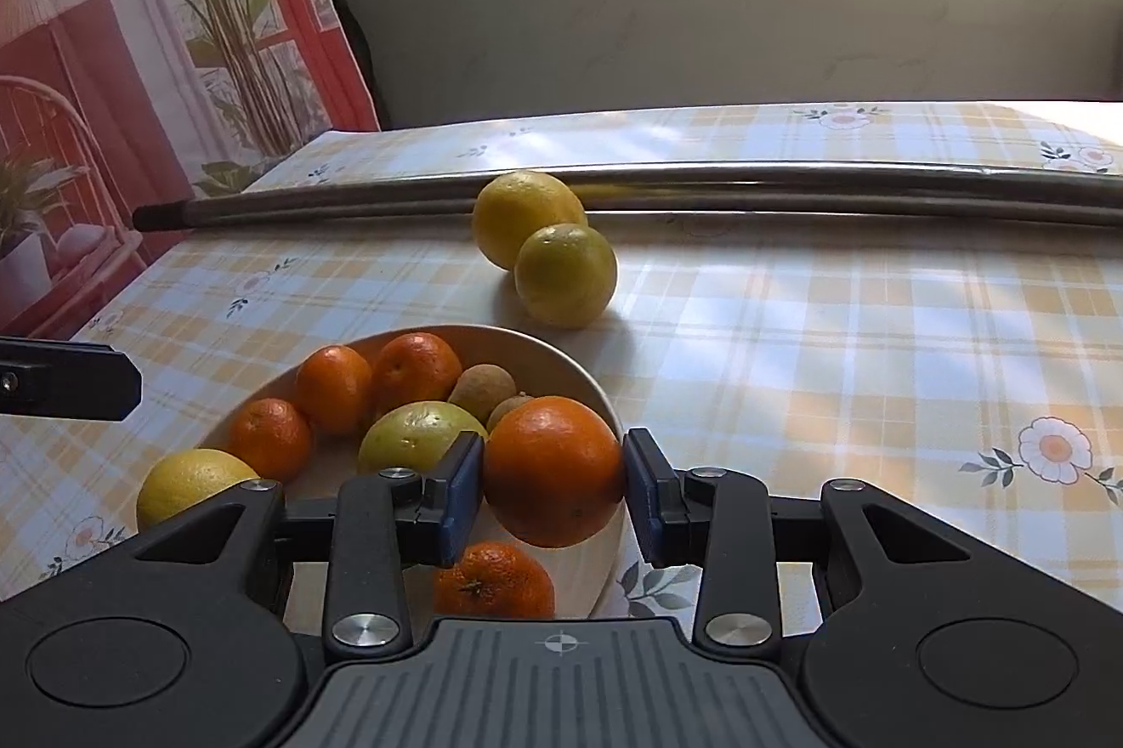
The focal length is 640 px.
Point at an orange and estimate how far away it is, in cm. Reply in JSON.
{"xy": [553, 472], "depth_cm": 12.5}
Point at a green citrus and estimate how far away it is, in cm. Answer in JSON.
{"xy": [419, 438], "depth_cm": 19.6}
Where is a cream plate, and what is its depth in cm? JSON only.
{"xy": [575, 374], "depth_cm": 23.2}
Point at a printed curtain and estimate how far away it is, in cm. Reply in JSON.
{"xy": [73, 0], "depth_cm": 64.6}
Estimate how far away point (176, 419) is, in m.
0.32
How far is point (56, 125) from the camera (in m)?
0.67
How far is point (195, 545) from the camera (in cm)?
7.4
